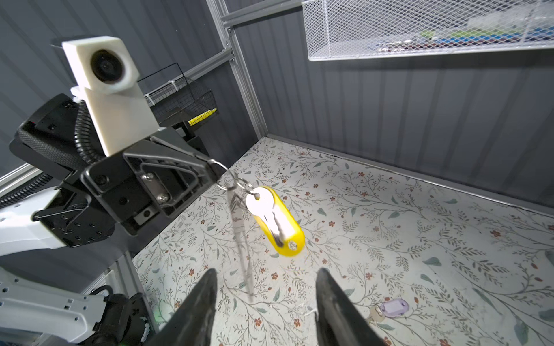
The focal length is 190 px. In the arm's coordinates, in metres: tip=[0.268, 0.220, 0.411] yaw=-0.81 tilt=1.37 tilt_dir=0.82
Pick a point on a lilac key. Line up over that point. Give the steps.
Lilac key: pixel (394, 308)
Going straight down, the gripper lands: below the picture
Error right in the picture ≈ 0.137 m
Error up in the picture ≈ 0.097 m
Picture right, in the arm's axes = (cos(yaw), sin(yaw)) = (cos(-0.81), sin(-0.81)) = (0.689, -0.724)
Picture up, in the arm's axes = (-sin(yaw), cos(yaw)) = (0.724, 0.689)
Move = error right × picture right + error up × picture up = 0.137 × (0.689, -0.724) + 0.097 × (0.724, 0.689) = (0.165, -0.032) m
New position = tip + move = (0.268, 0.220) + (0.165, -0.032) = (0.433, 0.188) m
Distance to move = √(0.165² + (-0.032)²) = 0.168 m
Lined up before the move (within 0.02 m)? 0.168 ≥ 0.02, so no
